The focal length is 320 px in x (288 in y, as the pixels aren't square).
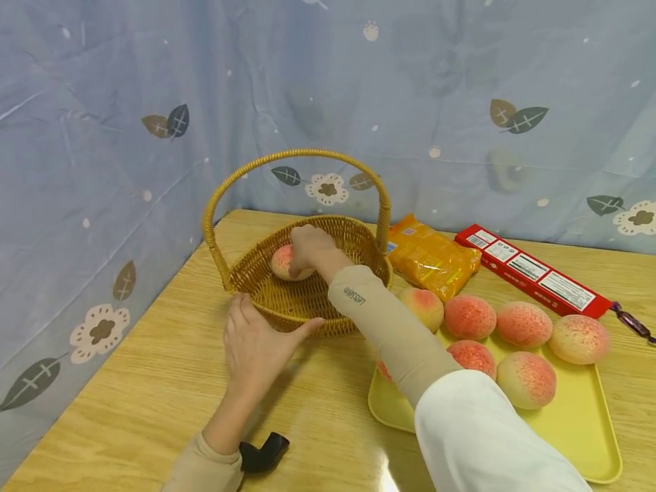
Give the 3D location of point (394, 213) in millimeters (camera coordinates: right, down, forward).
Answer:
(143, -77, 675)

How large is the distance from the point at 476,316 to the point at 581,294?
217 mm

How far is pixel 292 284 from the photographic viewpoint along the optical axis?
60.3 centimetres

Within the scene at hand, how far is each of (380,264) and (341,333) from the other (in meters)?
0.139

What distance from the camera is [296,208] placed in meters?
0.741

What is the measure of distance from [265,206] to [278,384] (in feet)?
1.464

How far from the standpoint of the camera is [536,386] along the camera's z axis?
0.354 m

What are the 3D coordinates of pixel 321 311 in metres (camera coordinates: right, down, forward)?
(-0.011, 0.122, 0.542)

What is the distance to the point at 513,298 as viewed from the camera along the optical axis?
1.741ft

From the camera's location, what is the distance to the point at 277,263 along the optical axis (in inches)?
21.47

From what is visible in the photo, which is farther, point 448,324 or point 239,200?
point 239,200

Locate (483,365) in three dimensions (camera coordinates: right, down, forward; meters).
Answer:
(0.194, 0.165, 0.379)

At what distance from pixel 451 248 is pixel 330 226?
0.233m

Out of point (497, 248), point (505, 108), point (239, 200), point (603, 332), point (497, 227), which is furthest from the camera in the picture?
point (239, 200)

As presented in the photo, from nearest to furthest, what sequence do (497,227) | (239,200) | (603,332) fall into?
(603,332) → (497,227) → (239,200)

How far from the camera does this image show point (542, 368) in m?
0.366

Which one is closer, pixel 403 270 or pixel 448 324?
pixel 448 324

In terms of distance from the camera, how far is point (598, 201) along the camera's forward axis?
537mm

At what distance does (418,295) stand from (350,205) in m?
0.312

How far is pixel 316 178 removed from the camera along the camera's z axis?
2.181 ft

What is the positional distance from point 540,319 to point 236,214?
64.3 cm

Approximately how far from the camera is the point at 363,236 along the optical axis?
0.594m
